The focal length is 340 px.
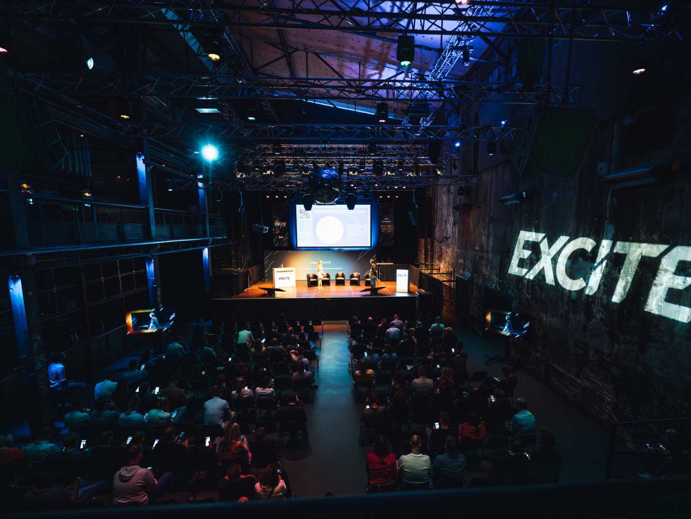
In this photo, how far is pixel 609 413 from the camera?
258 inches

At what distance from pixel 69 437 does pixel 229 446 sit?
97.1 inches

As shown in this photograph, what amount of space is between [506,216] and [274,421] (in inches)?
365

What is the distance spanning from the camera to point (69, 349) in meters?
9.79

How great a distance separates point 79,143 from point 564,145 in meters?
12.2

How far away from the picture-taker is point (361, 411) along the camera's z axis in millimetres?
7615

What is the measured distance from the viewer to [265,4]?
7262 millimetres

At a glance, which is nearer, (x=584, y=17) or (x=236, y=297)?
(x=584, y=17)

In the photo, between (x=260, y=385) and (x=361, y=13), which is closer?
(x=361, y=13)

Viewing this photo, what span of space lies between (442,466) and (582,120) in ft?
16.4

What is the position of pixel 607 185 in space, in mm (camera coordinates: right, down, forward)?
(5460, -1529, 6627)

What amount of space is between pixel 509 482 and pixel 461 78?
43.8ft

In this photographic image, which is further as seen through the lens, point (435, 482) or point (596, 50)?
point (596, 50)

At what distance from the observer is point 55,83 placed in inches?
317

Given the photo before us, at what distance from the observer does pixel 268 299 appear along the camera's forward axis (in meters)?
15.1

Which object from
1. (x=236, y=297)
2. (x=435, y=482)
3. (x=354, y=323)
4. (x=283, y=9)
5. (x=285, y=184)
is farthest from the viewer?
(x=285, y=184)

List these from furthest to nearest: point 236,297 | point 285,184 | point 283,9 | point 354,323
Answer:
point 285,184 → point 236,297 → point 354,323 → point 283,9

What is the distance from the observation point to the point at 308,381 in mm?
7751

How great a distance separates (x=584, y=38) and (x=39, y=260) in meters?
12.8

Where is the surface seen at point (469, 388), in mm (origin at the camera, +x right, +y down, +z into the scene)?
(2628, 2718, 6909)

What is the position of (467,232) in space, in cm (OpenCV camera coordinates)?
(536, -117, 1429)

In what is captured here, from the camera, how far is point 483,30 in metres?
9.75

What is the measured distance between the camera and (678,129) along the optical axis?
521 centimetres
